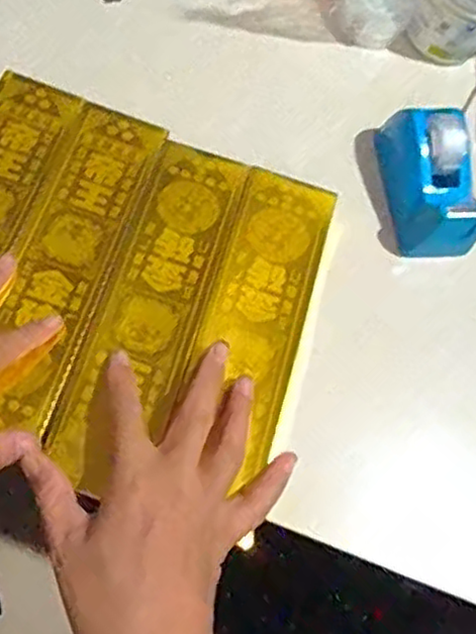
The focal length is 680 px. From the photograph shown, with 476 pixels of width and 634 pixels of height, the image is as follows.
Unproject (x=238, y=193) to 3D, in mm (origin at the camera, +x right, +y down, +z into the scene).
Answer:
(0, -90, 493)

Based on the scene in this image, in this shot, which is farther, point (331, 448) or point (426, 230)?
point (331, 448)

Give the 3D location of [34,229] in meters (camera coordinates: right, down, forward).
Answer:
(-0.141, -0.060, 0.461)

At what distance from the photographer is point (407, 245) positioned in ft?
1.74

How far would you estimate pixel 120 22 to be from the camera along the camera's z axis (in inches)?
22.45

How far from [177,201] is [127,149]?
5.6 cm

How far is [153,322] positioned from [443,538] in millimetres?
270

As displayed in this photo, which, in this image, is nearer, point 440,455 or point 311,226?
point 311,226

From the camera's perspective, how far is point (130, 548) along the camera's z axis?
0.36 meters

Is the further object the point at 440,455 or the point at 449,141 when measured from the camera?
the point at 440,455

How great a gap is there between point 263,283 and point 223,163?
9.9 centimetres

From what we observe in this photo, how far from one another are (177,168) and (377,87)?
8.80 inches

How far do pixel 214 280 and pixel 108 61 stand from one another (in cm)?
23.5

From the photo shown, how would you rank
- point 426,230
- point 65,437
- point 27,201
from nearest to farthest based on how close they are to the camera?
point 65,437 < point 27,201 < point 426,230

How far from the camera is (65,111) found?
0.49 metres

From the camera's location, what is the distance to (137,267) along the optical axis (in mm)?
467

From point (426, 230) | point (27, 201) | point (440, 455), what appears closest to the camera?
point (27, 201)

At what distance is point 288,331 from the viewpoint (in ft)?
1.54

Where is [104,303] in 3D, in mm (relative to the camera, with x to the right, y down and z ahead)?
(-89, -9, 454)

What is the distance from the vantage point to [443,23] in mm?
563

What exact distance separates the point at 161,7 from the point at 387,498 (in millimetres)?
454

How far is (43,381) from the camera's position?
0.43 metres

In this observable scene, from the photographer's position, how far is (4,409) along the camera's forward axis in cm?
42.1
